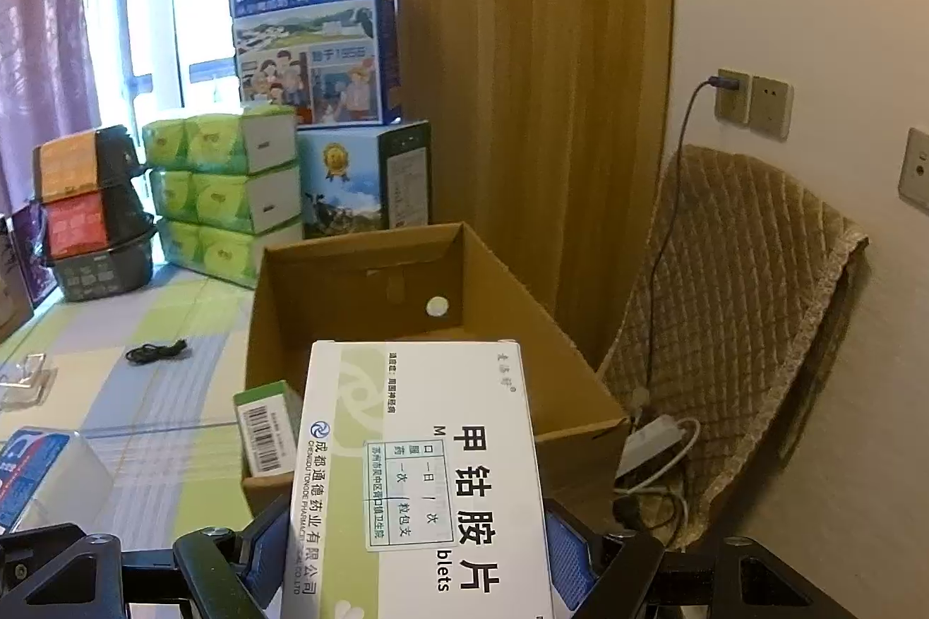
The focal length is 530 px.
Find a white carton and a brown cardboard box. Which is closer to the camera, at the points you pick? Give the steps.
White carton: pixel (416, 534), depth ≈ 12.3 cm
Brown cardboard box: pixel (357, 286), depth ≈ 55.3 cm
Compare the depths: 12.3 < 55.3
Answer: white carton
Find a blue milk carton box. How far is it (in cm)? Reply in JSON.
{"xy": [310, 12], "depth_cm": 57.7}
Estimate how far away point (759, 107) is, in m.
0.60
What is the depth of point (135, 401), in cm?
52.1
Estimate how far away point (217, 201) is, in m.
0.66
